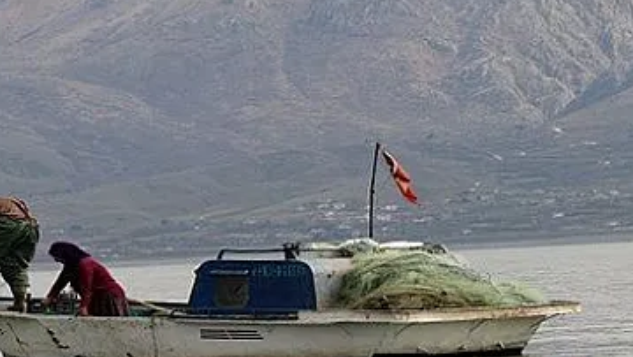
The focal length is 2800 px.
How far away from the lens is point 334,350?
2404 inches

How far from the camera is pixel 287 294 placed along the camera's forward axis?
61986 millimetres

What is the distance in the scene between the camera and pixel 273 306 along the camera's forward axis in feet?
204

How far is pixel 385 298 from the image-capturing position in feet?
200

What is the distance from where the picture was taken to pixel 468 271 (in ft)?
208

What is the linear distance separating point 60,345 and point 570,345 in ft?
48.3

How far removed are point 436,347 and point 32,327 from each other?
29.2ft

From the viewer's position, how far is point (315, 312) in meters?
61.0

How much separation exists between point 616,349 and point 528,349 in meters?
2.44

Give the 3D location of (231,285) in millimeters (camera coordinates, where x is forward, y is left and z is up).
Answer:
(63195, 1927, -2426)

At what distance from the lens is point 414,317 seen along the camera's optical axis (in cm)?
6010

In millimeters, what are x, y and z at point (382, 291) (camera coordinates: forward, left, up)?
(61024, -1437, -2454)

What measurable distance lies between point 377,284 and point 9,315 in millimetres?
8119

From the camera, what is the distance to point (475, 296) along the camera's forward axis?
62.1 m

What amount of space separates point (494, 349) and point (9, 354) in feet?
36.0

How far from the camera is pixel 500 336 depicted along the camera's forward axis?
206 feet

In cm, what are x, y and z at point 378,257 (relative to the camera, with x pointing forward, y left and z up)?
(6281, -140, -178)

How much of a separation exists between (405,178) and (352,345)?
7062 mm
